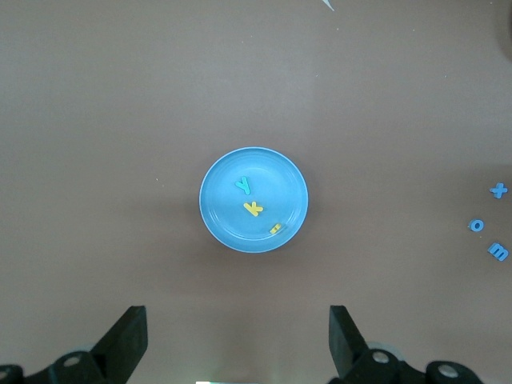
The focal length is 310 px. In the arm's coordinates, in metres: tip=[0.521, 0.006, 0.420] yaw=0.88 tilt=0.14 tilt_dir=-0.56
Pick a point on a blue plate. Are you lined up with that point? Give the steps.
Blue plate: at (225, 215)
Where the gripper would land: (248, 178)
Gap right in the picture ≈ -0.046 m
Gap up in the picture ≈ -0.069 m
Picture right, in the arm's axes = (cos(yaw), sin(yaw)) = (cos(0.88), sin(0.88)) = (0.637, 0.771)
Picture up, in the arm's axes = (-sin(yaw), cos(yaw)) = (-0.771, 0.637)
Move = gap right × picture right + gap up × picture up = -0.046 × (0.637, 0.771) + (-0.069) × (-0.771, 0.637) = (0.024, -0.079) m
New position = tip + move = (0.521, 0.006) + (0.024, -0.079) = (0.545, -0.073) m
Length of the move = √(0.024² + (-0.079)²) = 0.083 m
Lined up (within 0.02 m)? 0.083 ≥ 0.02, so no
